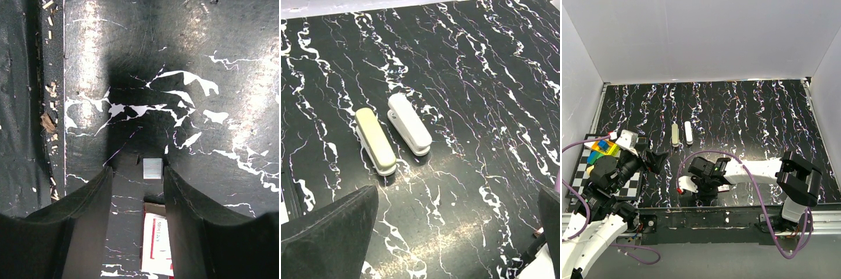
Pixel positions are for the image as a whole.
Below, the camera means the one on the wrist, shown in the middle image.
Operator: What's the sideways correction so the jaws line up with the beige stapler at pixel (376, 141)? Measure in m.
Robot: left 0.125
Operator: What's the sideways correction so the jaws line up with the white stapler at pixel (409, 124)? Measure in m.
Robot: left 0.082
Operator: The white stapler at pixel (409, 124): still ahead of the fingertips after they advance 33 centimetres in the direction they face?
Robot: no
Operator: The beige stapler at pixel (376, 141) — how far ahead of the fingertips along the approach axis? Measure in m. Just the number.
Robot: 0.201
